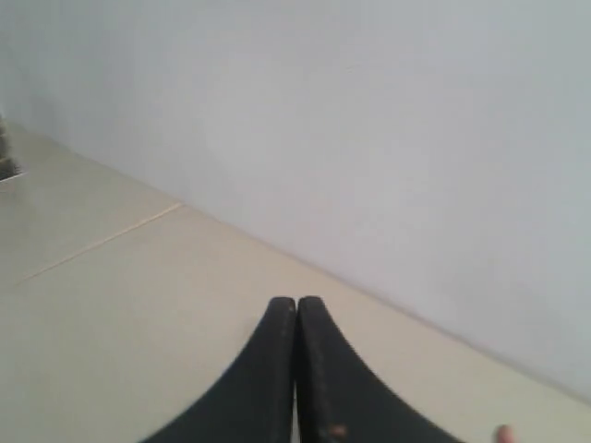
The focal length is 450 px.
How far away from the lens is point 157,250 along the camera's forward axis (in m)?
0.908

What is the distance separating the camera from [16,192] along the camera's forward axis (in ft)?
3.772

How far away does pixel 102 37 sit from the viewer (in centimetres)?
94.6

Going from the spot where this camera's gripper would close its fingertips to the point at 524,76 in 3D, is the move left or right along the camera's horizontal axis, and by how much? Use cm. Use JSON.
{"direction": "right", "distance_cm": 22.1}

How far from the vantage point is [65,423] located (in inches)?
22.55

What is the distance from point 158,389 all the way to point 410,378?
334 millimetres

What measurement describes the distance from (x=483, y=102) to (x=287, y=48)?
0.281m

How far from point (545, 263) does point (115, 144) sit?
3.208 feet

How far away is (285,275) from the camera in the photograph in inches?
32.59

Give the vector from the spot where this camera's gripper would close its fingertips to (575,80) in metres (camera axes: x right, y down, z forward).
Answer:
(0.254, -0.145, 0.296)

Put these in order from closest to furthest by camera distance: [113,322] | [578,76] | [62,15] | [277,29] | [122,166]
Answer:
1. [578,76]
2. [277,29]
3. [113,322]
4. [62,15]
5. [122,166]

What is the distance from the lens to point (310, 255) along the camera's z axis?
81.8 cm

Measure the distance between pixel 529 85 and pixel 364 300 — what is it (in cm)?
42.7

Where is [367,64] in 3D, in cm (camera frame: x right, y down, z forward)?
(9.1, -17.1, 56.0)

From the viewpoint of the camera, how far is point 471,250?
57.4cm

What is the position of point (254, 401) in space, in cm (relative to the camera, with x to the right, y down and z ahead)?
(-0.6, 3.1, 7.1)

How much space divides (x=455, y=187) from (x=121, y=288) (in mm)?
582

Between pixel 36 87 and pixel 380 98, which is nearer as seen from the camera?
pixel 380 98

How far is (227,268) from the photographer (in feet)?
2.813

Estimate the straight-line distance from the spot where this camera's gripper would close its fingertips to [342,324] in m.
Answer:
0.612

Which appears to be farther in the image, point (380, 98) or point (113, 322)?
point (113, 322)

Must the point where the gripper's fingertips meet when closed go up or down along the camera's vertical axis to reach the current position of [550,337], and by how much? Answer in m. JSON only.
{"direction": "down", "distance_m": 0.126}

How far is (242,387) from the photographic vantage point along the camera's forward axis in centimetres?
7.5

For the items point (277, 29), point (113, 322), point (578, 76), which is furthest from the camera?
point (113, 322)

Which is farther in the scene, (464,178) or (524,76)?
(464,178)

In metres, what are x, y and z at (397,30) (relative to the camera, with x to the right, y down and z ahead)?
(0.116, -0.194, 0.514)

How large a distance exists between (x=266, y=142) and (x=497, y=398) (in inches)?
19.40
